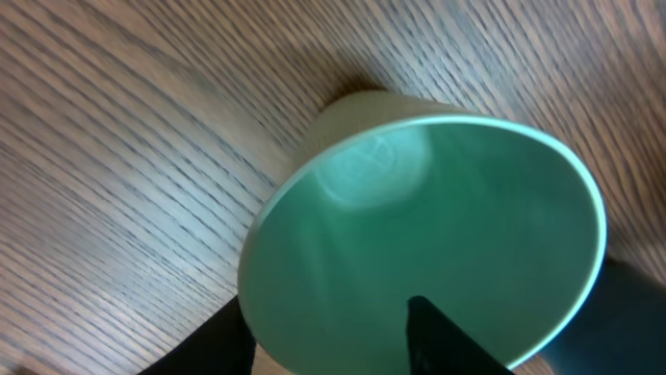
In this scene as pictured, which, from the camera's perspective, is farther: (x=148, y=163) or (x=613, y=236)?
(x=613, y=236)

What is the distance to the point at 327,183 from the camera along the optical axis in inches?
5.64

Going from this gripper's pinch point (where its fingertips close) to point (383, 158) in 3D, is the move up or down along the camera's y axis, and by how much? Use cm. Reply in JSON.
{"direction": "up", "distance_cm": 4.6}

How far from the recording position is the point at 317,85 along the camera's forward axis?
136 mm

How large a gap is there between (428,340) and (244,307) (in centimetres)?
4.1

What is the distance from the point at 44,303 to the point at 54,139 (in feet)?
0.300

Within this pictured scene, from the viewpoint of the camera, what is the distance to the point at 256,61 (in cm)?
13.2

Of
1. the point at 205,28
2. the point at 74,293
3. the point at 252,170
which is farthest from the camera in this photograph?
the point at 74,293

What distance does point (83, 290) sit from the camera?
169 mm

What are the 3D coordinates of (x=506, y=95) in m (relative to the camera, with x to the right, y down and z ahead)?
(0.071, -0.039, 0.140)

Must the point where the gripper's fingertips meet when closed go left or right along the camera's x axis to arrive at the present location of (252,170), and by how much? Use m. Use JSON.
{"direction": "left", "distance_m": 0.035}

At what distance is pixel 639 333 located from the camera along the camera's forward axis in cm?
13.7

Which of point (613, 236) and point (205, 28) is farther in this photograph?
point (613, 236)

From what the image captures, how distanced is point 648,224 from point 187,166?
0.727 feet

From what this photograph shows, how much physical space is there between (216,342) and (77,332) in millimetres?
168

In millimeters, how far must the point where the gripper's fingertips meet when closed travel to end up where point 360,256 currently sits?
37

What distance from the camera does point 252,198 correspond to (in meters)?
0.153

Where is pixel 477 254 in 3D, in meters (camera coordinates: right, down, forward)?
(0.045, 0.021, 0.107)

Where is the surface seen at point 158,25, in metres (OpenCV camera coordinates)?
(-0.066, -0.061, 0.126)

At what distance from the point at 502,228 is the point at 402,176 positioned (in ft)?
0.163

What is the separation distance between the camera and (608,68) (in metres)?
0.137

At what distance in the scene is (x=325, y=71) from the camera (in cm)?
13.4

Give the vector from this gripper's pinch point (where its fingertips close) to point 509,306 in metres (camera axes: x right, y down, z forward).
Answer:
(0.048, -0.002, -0.005)

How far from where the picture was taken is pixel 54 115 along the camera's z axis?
137 millimetres

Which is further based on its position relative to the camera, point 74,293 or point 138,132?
point 74,293

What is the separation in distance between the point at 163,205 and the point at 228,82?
6.4cm

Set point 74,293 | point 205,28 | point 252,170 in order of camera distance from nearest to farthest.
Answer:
point 205,28 → point 252,170 → point 74,293
